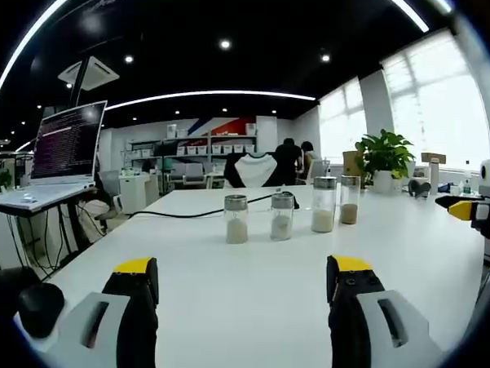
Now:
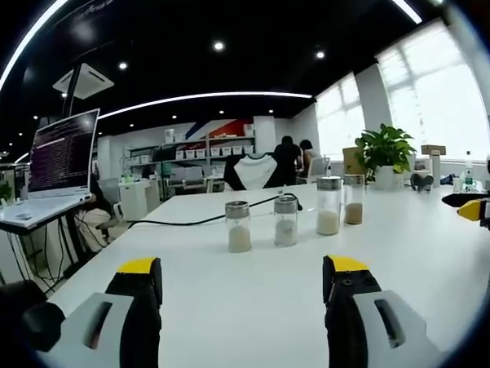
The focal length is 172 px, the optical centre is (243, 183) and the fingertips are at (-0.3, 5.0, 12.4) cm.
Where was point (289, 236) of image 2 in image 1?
[284, 231]
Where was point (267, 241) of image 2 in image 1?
[264, 235]
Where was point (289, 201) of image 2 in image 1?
[286, 197]
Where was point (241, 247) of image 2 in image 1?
[238, 239]
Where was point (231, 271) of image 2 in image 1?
[228, 260]
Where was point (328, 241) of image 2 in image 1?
[323, 238]
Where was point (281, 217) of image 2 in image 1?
[278, 212]
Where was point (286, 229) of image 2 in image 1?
[282, 224]
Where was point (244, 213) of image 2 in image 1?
[242, 206]
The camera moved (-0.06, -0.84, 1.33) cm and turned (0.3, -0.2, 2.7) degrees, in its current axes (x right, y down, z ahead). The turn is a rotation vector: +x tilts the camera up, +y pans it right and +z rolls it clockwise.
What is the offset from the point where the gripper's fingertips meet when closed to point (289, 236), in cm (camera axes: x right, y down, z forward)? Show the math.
In image 1: (284, 231)
Lens distortion: small
With the camera's turn undone = (284, 231) rotated by (-0.3, 0.2, -2.7) degrees = (287, 230)
Disparity in y = 230 - 236 = -6 px, too small to triangulate
Depth by eye: about 30.5 cm
Right of the camera: about 8.5 cm
Down from the camera: about 9.9 cm
Offset = (right, down, depth) - fingertips = (8.5, 9.9, 30.5) - (-0.3, 5.0, 12.4) = (8.8, 4.9, 18.1) cm
Would the fingertips close on that exact spot? no
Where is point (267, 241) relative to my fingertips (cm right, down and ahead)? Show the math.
In image 1: (264, 235)
Lens distortion: small
With the camera's turn undone = (264, 235) rotated by (-0.3, 0.2, -2.7) degrees = (267, 235)
Disparity in y = 235 - 241 = -6 px, too small to triangulate
Depth by eye: about 33.8 cm
Right of the camera: about 5.0 cm
Down from the camera: about 12.0 cm
Offset = (right, down, depth) - fingertips = (5.0, 12.0, 33.8) - (-0.3, 5.0, 12.4) = (5.3, 7.0, 21.4) cm
Would the fingertips close on that exact spot? no
